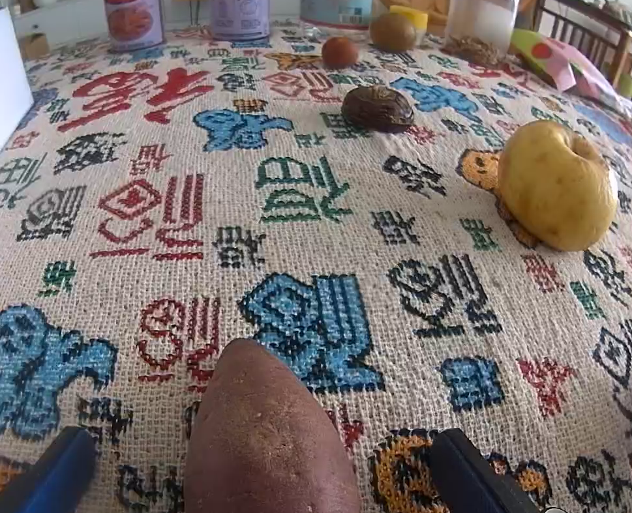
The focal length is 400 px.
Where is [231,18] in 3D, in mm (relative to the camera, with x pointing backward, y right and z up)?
(-361, -77, 251)

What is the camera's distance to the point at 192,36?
0.401 metres

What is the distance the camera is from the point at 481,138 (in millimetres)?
258

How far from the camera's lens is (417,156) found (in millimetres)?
227

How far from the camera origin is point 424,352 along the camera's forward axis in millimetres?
133

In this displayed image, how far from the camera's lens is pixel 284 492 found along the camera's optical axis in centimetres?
6.7

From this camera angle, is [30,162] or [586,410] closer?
[586,410]

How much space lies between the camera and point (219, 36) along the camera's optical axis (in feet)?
1.240

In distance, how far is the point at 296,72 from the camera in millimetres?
315

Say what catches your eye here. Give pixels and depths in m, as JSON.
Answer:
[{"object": "sweet potato", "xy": [272, 499], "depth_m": 0.066}]

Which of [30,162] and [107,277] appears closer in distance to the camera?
[107,277]

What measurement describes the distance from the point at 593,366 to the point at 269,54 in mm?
353

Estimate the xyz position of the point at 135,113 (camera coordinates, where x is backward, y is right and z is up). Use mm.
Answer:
(-246, -119, 103)

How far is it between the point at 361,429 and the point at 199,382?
0.052 m

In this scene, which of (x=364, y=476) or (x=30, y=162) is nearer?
(x=364, y=476)

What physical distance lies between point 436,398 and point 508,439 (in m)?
0.029

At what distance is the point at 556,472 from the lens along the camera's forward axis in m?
0.103

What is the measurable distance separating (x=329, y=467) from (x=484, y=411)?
0.069m
